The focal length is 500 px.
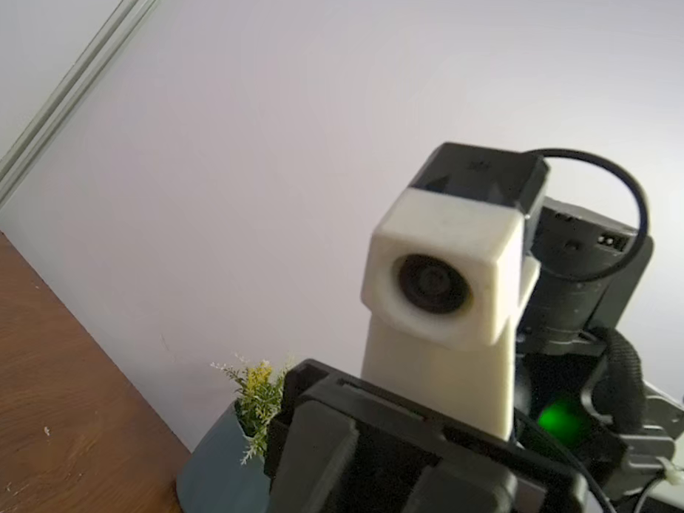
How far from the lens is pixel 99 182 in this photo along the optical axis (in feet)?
2.326

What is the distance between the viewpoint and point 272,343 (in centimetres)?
69.0

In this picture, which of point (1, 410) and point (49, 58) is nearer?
point (1, 410)

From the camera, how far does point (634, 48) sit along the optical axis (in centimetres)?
70.5

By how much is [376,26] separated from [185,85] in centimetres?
27.3

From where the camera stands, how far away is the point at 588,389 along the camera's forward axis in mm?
267

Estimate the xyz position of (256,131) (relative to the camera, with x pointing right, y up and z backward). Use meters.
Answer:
(-0.126, 0.163, -0.711)

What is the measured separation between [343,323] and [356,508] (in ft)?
1.719

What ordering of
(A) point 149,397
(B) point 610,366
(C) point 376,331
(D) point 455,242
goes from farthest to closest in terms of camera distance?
(A) point 149,397
(B) point 610,366
(C) point 376,331
(D) point 455,242

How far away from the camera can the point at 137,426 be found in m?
0.585

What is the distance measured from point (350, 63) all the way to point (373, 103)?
61 millimetres

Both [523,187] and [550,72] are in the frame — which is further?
[550,72]

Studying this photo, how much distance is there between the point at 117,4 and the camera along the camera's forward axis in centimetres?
69.6

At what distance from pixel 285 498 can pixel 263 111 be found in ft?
2.081

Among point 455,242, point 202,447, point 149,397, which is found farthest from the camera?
point 149,397

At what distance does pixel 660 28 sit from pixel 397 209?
0.693 meters

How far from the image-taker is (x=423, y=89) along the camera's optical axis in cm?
70.8

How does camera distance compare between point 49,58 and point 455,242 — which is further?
point 49,58

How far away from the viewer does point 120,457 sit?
1.648 ft

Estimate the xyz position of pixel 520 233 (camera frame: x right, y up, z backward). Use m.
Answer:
(0.044, 0.004, -0.143)

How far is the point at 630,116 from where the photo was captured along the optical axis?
0.700 meters

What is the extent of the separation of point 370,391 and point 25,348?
496 mm

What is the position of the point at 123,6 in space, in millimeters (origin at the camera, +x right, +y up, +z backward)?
(-320, 339, -701)
